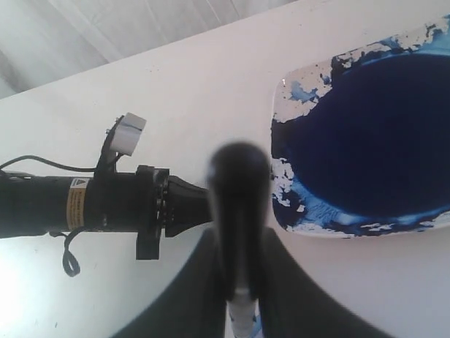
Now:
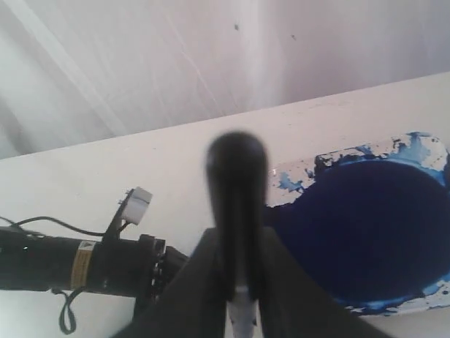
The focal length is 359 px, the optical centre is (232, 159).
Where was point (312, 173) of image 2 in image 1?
[328, 78]
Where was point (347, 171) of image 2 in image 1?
[370, 71]
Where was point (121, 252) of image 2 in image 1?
[118, 187]
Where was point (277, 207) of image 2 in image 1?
[288, 122]
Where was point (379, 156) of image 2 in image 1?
[409, 49]
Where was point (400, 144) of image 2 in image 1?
[435, 31]
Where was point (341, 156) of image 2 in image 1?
[363, 54]
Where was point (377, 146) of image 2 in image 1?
[406, 37]
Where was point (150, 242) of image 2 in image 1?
[149, 173]
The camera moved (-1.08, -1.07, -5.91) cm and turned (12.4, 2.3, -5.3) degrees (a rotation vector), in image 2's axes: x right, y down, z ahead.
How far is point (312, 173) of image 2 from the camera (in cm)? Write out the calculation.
In image 1: (328, 78)
Lens distortion: small
Without the rotation = (328, 78) rotated by (-12.4, -2.3, 5.3) degrees = (314, 166)
Parallax in y = 166 - 173 = -7 px, too small to triangulate
Estimated depth ≈ 51.8 cm
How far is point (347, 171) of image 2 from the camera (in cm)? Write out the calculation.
In image 1: (370, 71)
Lens distortion: small
Without the rotation = (370, 71) rotated by (-12.4, -2.3, 5.3) degrees = (354, 163)
Parallax in y = 163 - 171 = -8 px, too small to triangulate
Estimated depth ≈ 49.5 cm
